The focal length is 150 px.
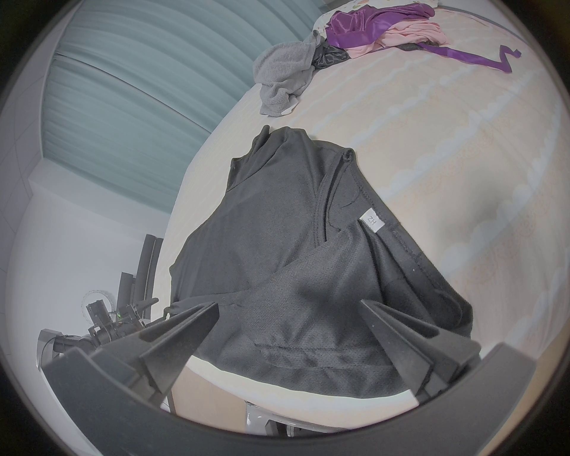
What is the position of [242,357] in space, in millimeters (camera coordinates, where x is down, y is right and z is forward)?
(158, -50, 150)

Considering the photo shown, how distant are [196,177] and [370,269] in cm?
85.2

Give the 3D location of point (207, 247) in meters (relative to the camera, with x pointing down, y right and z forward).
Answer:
(0.042, -0.164, 0.304)

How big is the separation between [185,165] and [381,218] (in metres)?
2.092

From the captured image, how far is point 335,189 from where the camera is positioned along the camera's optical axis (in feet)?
0.492

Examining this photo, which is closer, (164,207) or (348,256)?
(348,256)

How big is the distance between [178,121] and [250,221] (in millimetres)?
1698

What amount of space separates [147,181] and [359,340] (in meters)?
2.555

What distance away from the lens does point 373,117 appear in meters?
0.146

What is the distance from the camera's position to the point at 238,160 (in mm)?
320

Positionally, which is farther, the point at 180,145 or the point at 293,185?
the point at 180,145

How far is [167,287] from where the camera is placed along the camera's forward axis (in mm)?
484

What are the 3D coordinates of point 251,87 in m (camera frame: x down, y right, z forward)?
(-1.233, -0.293, 1.040)

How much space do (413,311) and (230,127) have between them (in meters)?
0.832

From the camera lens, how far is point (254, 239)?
20.6 cm

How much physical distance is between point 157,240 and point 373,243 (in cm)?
264.4

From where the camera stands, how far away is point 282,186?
20.2cm

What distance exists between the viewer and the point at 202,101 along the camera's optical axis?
105.0cm

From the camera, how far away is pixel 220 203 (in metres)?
0.318

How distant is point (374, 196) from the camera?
121mm

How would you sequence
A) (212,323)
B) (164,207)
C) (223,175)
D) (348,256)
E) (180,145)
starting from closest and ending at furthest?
1. (212,323)
2. (348,256)
3. (223,175)
4. (180,145)
5. (164,207)

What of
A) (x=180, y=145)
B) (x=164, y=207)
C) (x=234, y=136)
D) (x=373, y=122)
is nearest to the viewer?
(x=373, y=122)

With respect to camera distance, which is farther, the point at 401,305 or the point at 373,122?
the point at 373,122
